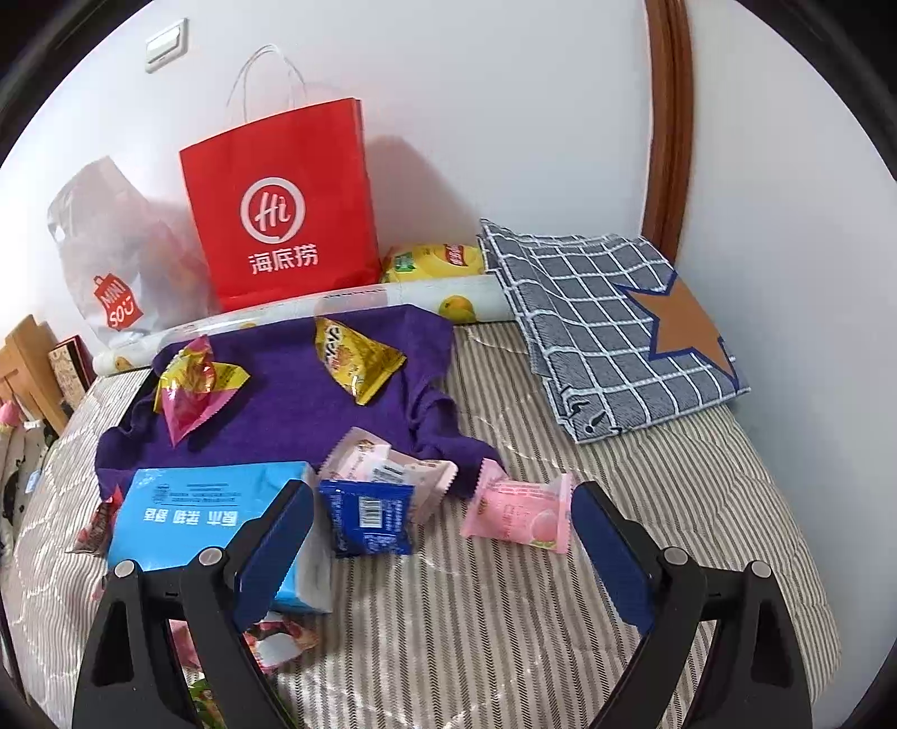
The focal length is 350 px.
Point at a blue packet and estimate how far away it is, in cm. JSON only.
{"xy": [368, 516], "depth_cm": 18.7}
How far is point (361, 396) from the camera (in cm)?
30.0
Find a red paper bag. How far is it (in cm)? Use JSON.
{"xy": [281, 213], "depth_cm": 33.4}
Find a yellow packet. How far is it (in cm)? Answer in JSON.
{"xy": [354, 359], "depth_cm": 30.1}
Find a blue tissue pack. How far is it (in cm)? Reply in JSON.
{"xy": [191, 505], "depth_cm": 16.0}
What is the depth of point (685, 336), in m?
0.33
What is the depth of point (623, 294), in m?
0.38
